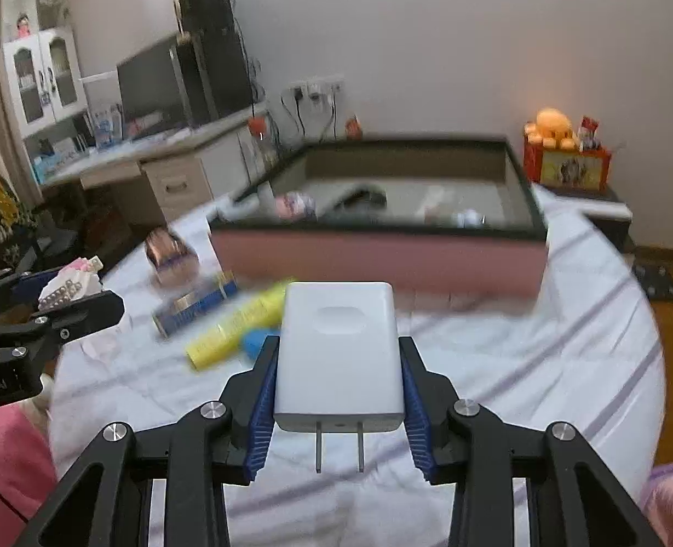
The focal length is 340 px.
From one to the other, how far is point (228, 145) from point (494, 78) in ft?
3.423

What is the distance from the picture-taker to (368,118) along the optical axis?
4.197ft

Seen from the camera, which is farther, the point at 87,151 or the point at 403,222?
the point at 87,151

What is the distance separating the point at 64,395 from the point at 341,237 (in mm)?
267

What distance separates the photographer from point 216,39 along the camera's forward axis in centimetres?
100.8

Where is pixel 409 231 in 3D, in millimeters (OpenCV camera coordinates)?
(50, -29, 225)

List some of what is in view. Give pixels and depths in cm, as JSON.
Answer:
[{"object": "orange plush", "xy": [557, 127], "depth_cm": 87.6}, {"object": "pink-sided open box", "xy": [377, 259], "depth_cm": 24.7}, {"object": "monitor", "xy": [152, 84], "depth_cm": 126.2}, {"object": "yellow tube", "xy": [234, 325], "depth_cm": 23.3}, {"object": "pinkish bottle", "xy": [171, 256], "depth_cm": 29.2}, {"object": "white plug charger", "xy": [338, 358], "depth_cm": 10.1}]

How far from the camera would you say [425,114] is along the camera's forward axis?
1.197m

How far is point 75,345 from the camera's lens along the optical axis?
24.8cm

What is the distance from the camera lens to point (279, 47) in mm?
1183

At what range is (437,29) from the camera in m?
0.971

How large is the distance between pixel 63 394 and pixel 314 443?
217mm

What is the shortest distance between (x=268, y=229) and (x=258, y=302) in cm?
5.9

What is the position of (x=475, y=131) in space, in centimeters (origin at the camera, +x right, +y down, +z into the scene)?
(55.0, -55.7, 116.8)

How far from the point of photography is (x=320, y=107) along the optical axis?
4.255 ft

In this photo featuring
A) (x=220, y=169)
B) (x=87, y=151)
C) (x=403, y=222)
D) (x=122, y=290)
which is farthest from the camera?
(x=87, y=151)

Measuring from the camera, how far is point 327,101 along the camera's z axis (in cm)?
127.1

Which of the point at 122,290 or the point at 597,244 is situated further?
the point at 122,290
